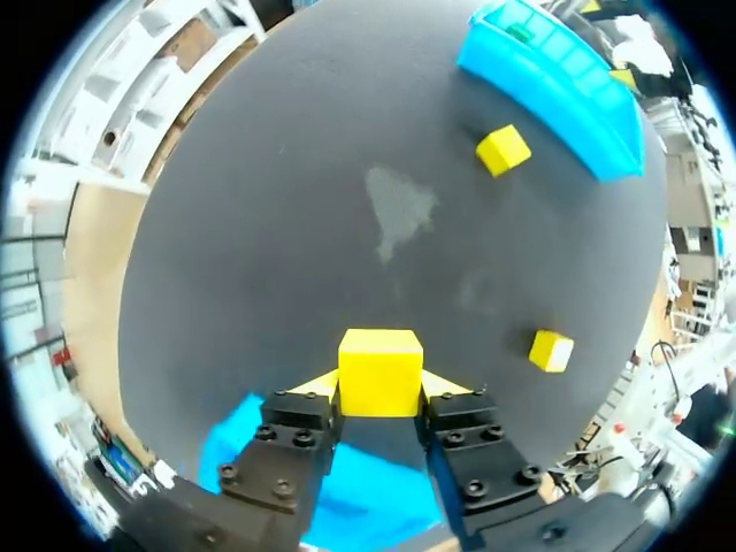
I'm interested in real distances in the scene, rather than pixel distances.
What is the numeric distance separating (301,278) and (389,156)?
0.121 m

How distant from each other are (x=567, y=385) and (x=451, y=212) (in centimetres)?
25.2

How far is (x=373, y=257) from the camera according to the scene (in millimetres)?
186

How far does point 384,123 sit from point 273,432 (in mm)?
219

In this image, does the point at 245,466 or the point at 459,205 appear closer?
the point at 245,466

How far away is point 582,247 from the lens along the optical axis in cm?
19.0

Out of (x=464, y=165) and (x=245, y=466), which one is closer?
(x=245, y=466)

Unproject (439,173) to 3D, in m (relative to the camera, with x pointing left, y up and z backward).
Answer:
(-0.050, 0.089, -0.180)

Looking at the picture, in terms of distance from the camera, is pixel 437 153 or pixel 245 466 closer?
pixel 245 466

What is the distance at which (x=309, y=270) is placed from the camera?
18.6cm

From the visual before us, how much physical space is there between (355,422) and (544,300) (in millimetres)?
216

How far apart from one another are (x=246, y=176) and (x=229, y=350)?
160mm

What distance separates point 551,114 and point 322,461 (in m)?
0.312

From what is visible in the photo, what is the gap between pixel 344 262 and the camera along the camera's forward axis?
186 millimetres

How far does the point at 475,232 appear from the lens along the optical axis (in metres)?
0.186

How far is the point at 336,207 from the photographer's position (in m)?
0.181

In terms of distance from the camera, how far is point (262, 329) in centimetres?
19.0

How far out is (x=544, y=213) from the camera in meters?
0.186

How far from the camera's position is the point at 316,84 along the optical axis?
0.550 ft

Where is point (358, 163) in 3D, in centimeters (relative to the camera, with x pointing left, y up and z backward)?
(1.7, 9.4, -17.8)

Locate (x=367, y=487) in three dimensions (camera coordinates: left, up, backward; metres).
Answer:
(0.010, -0.181, -0.155)
